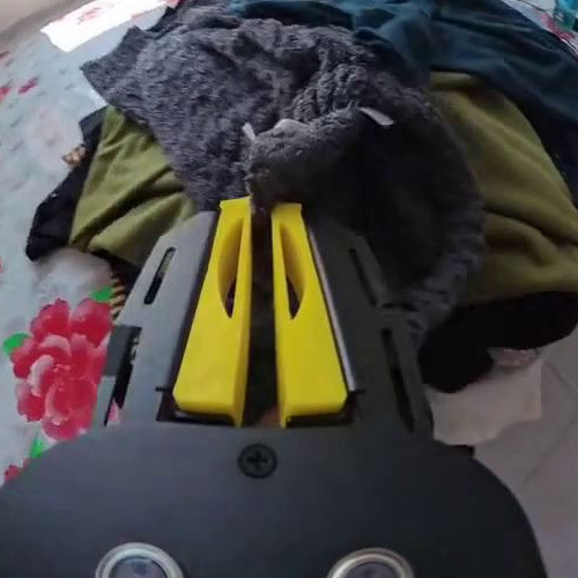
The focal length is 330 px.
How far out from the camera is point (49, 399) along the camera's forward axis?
42.1 centimetres

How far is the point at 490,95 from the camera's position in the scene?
0.34m

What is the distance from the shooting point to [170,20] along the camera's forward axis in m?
0.74

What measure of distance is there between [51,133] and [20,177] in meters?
0.15

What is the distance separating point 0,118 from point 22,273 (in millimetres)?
689

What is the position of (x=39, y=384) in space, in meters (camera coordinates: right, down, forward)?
(-0.389, 0.179, 0.428)

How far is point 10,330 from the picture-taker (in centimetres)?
45.8

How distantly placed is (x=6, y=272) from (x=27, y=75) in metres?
0.89

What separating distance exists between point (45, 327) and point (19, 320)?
7.2cm

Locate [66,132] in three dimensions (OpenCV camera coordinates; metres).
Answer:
(-0.557, -0.370, 0.623)

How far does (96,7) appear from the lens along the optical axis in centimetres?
92.1

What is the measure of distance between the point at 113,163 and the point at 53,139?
363 millimetres

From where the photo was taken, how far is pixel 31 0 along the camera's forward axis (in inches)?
34.04

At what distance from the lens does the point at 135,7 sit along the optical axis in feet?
2.85

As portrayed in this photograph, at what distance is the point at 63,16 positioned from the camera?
0.93m

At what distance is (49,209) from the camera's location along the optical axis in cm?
51.3

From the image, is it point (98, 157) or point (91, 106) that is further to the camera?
point (91, 106)

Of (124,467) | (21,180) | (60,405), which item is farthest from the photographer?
(21,180)

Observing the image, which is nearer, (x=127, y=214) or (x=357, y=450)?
(x=357, y=450)

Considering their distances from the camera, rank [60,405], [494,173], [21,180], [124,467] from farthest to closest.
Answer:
[21,180], [60,405], [494,173], [124,467]

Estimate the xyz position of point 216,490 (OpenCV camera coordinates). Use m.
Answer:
(-0.011, 0.035, 0.050)

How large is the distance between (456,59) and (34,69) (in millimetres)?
1348

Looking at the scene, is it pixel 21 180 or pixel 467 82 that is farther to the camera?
pixel 21 180
